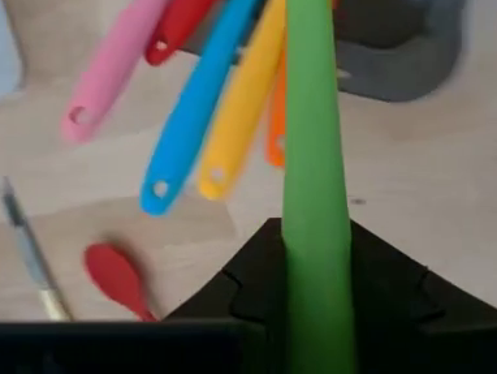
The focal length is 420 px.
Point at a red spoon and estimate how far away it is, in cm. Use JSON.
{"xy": [112, 271], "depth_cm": 34.4}
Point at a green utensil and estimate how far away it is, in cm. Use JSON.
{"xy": [318, 223], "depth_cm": 8.7}
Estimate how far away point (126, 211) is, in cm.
33.3
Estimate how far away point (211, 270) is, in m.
0.334
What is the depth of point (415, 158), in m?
0.260
